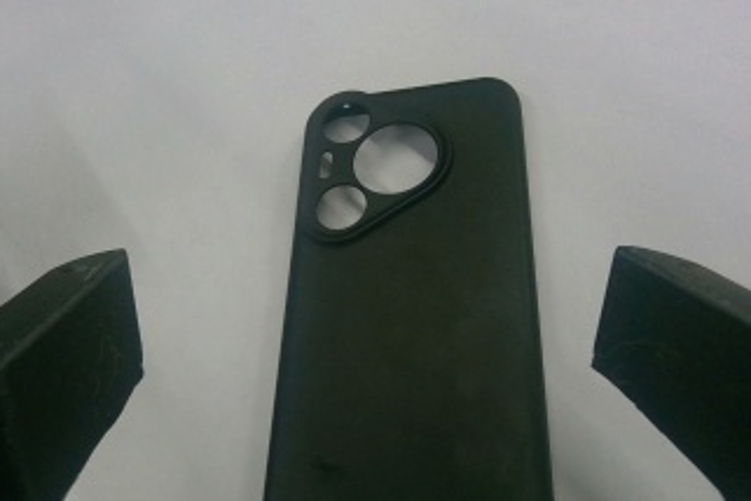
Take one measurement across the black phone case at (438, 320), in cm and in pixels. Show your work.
True size ≈ 7.5 cm
Opposite edges: (286, 320), (536, 320)
Size in pixels = 536 - 286 = 250 px
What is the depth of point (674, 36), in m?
0.18
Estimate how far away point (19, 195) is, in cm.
24.0
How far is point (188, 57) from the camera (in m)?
0.24
